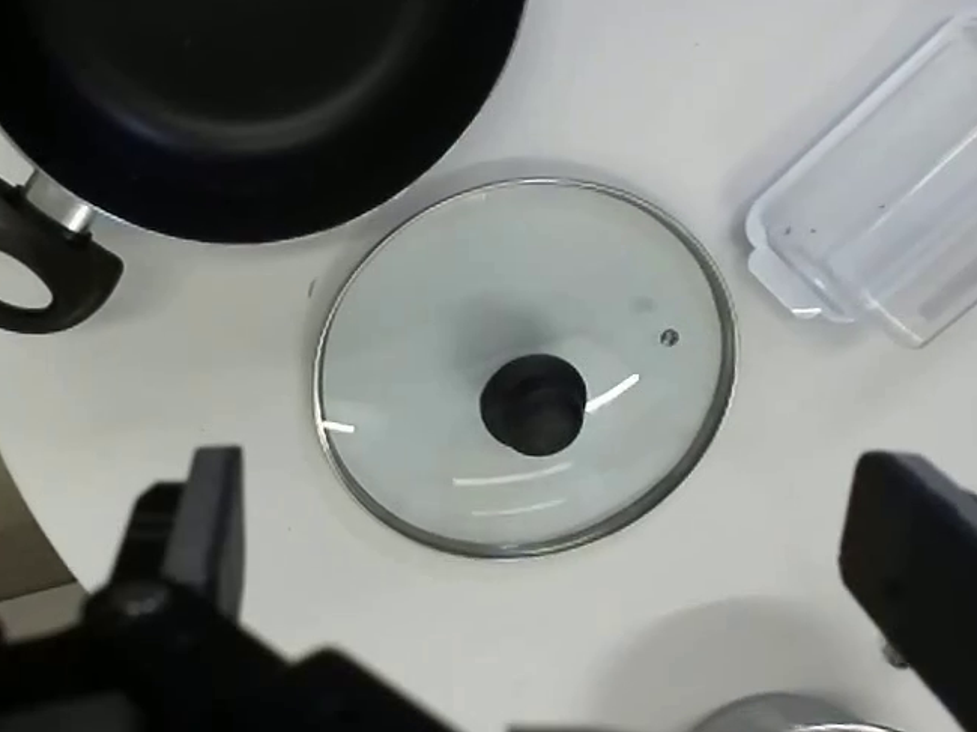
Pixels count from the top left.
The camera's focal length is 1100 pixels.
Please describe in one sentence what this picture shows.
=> A round glass lid with a black knob lies on a white table between the dark fingers of a gripper, with a black pan, a clear plastic container and part of a metallic object nearby.
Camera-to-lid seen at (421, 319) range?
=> 63.1 centimeters
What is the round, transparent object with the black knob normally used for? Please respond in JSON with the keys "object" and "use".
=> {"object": "glass lid", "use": "covering a pan or pot during cooking"}
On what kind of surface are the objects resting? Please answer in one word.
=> Table
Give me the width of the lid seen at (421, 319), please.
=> 24.6 centimeters
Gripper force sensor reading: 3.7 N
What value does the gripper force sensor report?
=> The gripper force sensor reports 3.7 N.
